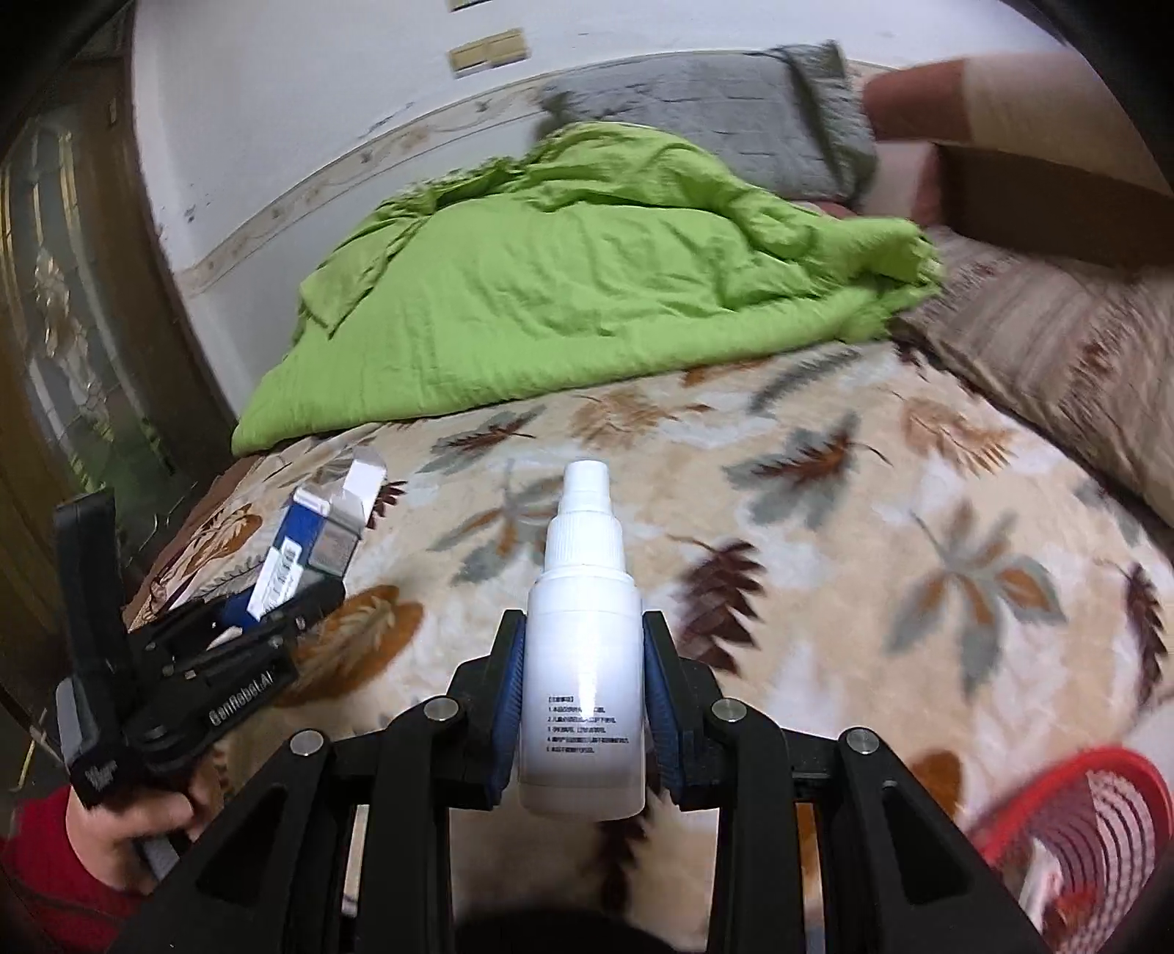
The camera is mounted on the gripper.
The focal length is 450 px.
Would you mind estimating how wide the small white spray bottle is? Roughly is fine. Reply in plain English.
My estimate is 0.03 meters.
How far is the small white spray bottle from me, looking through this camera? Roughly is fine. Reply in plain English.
Roughly 0.10 meters.
